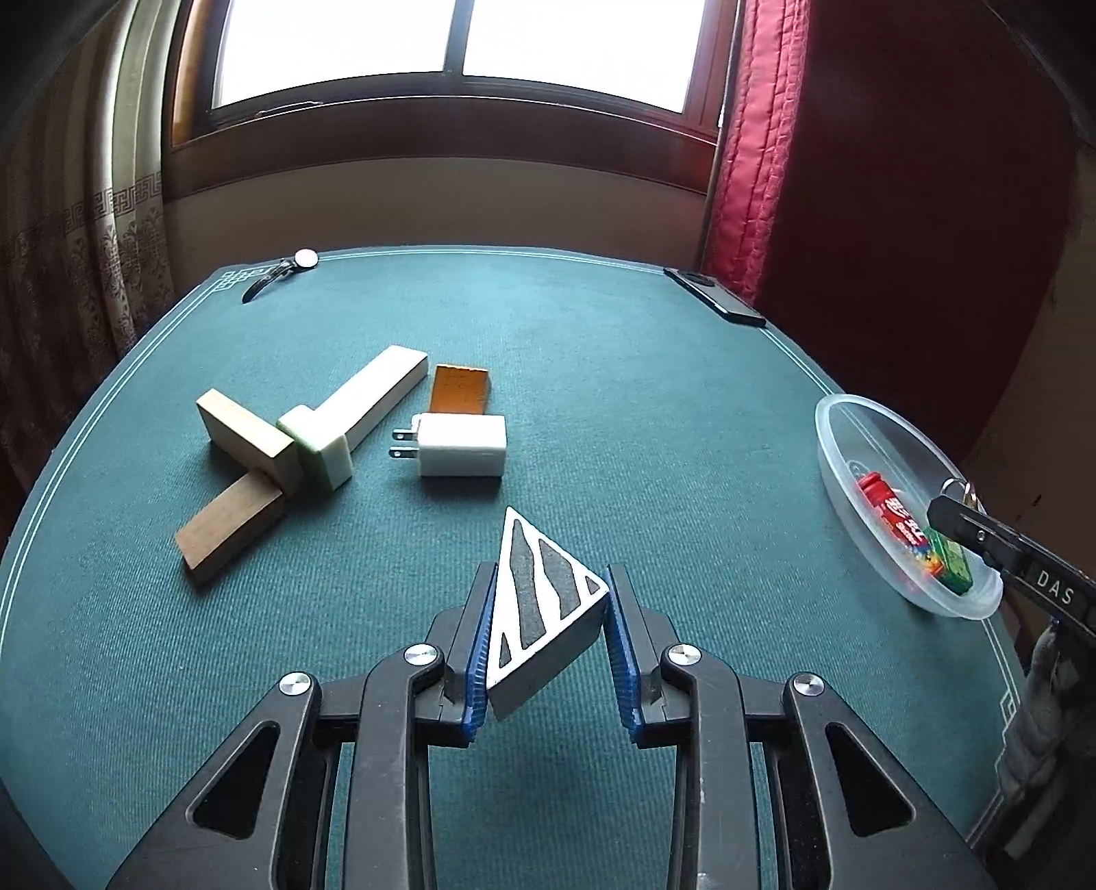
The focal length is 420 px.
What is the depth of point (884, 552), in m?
0.18
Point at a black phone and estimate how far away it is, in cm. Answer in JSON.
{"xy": [705, 289], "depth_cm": 51.1}
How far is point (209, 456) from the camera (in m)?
0.19
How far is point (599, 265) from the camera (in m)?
0.51
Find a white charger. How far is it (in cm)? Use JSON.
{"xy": [451, 443], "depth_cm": 19.7}
